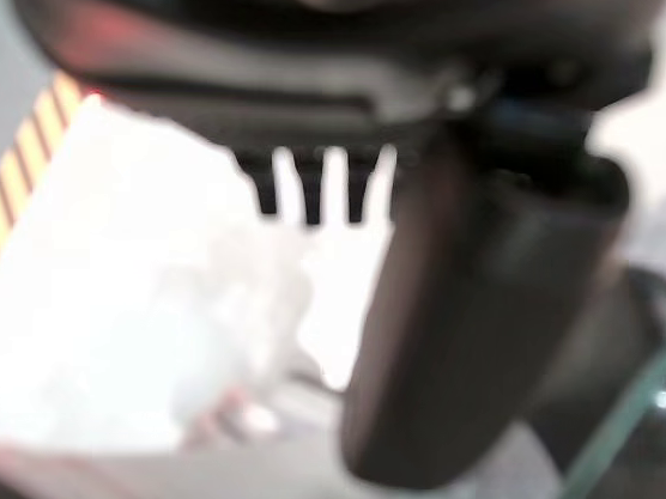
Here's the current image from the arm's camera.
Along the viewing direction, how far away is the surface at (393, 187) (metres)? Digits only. 0.093
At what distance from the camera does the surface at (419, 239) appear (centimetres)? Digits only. 5.8
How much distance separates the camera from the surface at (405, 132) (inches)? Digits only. 2.5
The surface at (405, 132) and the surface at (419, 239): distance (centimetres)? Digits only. 2.0
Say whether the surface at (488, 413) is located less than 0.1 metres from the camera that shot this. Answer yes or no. yes
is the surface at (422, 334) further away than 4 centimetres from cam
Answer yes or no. yes
